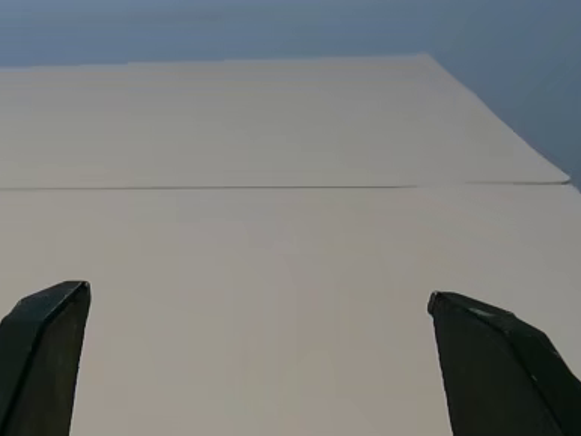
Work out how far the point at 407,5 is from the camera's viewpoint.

91.4 centimetres

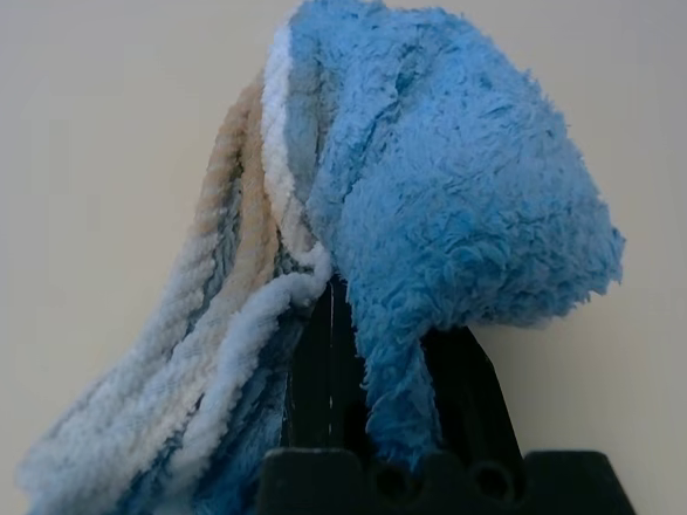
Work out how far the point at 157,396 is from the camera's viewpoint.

9.4 centimetres

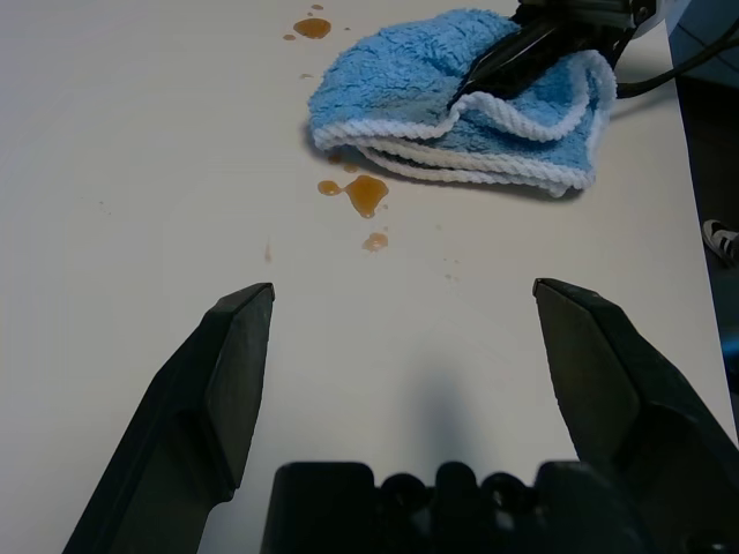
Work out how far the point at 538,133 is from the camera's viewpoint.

24.4 centimetres

